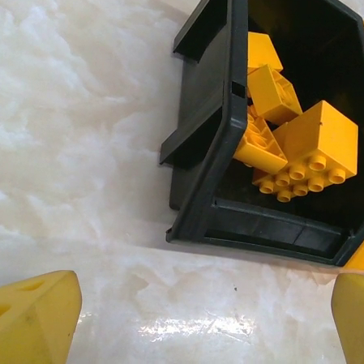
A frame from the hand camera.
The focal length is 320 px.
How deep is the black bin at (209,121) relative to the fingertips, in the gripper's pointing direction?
7.1 centimetres.
